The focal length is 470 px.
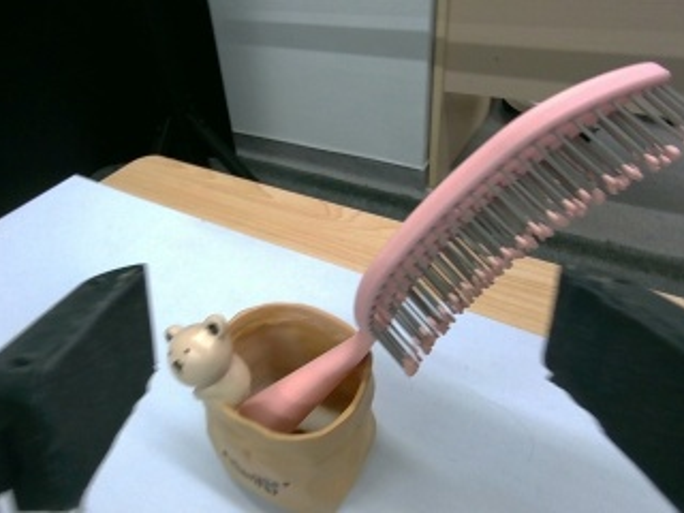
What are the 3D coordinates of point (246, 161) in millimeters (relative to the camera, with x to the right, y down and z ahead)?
(-363, -361, 1742)

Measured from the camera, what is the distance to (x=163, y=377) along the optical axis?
0.289 meters

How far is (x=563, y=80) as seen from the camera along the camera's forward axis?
1186 millimetres

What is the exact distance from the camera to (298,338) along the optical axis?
23.2 cm

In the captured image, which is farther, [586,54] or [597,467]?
[586,54]

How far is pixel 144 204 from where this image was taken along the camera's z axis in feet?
1.467

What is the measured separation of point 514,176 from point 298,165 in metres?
1.571

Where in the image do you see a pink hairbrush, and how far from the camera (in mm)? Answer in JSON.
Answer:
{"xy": [486, 204], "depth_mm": 149}

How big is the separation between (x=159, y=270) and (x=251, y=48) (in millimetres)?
1327

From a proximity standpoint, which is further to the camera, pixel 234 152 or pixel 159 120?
pixel 234 152

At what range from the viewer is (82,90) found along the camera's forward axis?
128.9cm

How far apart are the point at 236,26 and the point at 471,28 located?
0.737 meters

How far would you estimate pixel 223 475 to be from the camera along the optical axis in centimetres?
23.9

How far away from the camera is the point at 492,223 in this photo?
152mm

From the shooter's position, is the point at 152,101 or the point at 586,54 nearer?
the point at 586,54

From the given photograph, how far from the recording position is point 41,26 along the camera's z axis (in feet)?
3.729

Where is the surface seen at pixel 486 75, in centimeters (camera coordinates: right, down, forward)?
(38.0, -47.9, 126.2)

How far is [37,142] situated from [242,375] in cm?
136.4

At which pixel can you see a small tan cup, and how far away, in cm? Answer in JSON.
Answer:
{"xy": [293, 449], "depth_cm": 17.6}
